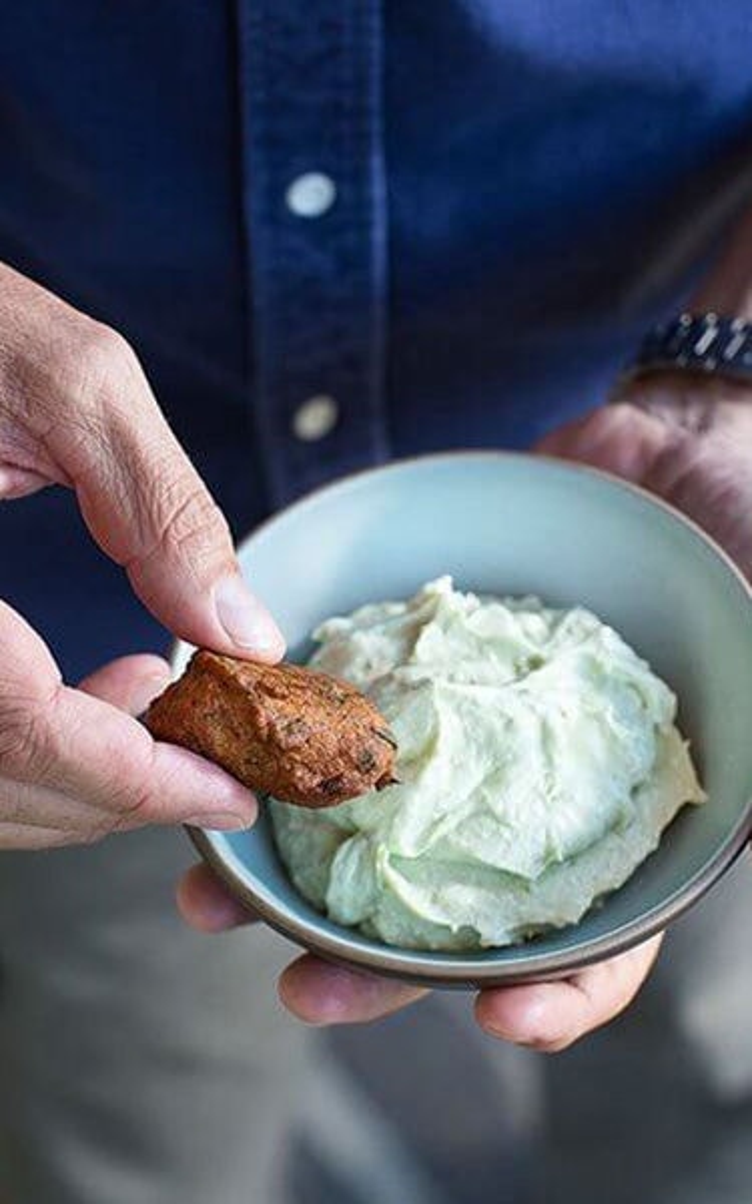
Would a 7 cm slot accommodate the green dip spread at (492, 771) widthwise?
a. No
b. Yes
a

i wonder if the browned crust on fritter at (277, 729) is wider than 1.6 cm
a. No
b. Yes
b

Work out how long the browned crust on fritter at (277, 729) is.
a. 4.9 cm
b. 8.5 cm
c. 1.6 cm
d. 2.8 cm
a

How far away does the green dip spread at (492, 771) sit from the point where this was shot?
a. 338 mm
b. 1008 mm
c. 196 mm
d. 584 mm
d

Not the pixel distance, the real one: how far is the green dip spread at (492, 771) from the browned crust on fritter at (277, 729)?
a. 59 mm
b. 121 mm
a

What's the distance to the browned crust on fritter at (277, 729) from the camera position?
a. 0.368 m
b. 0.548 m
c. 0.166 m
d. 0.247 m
b

